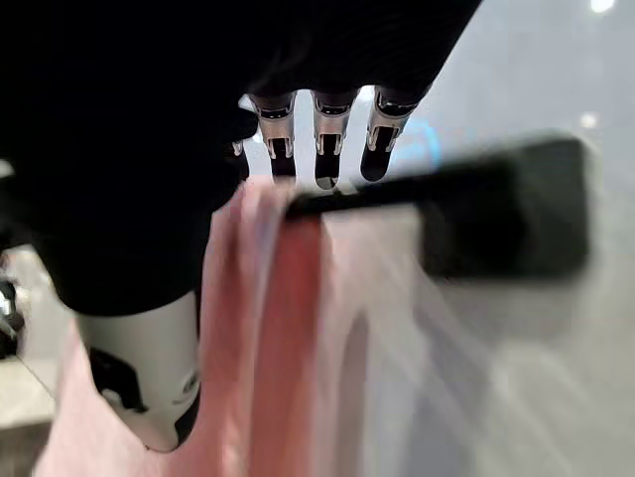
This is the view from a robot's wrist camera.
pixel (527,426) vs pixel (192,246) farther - Pixel (527,426)
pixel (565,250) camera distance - 15.9 cm
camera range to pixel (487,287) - 17.7 cm
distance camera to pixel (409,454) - 18.1 cm
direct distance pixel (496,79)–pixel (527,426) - 20.5 cm
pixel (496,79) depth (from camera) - 20.4 cm
